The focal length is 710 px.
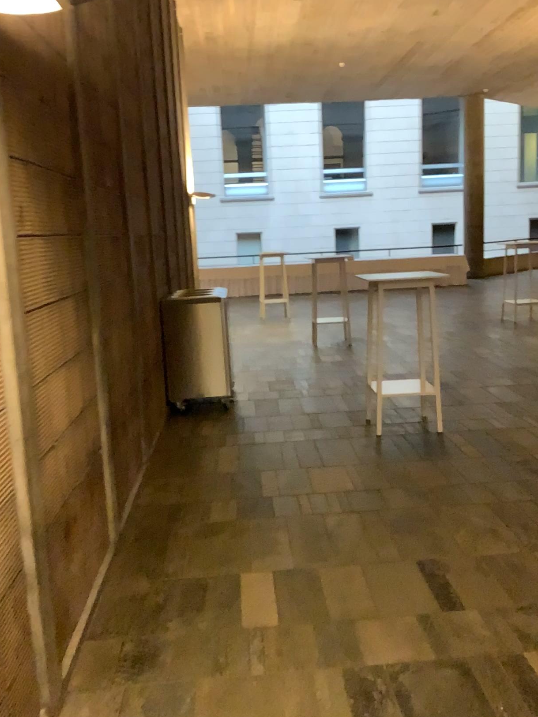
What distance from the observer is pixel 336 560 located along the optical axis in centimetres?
334

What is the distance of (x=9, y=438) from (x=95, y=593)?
1308 millimetres

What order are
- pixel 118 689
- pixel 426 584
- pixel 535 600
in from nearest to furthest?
1. pixel 118 689
2. pixel 535 600
3. pixel 426 584

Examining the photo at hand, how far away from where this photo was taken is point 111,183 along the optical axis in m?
4.04

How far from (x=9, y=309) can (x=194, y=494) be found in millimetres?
2455

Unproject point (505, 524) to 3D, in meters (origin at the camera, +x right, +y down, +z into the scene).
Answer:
(1.20, 0.84, 3.60)

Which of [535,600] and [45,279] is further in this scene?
[535,600]

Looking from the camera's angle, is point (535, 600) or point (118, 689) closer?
point (118, 689)

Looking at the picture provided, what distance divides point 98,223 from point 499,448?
9.70 ft

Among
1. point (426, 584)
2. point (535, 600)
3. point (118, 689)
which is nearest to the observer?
point (118, 689)

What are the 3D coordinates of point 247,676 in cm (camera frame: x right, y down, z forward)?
(-7, 112, 253)

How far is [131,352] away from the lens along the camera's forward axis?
4566mm

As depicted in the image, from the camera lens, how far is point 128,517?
13.1 feet

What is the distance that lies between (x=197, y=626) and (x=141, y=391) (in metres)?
2.22

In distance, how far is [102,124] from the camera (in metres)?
3.71

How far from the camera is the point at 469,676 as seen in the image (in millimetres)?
2454

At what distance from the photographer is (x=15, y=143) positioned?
2274mm

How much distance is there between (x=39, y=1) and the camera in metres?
1.62

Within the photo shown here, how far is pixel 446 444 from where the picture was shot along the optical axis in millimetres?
4881

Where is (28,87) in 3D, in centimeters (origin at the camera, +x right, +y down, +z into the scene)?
(-84, -95, 246)

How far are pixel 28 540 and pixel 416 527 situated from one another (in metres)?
2.11

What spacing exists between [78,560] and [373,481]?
1.98 metres

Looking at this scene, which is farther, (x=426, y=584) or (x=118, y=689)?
(x=426, y=584)
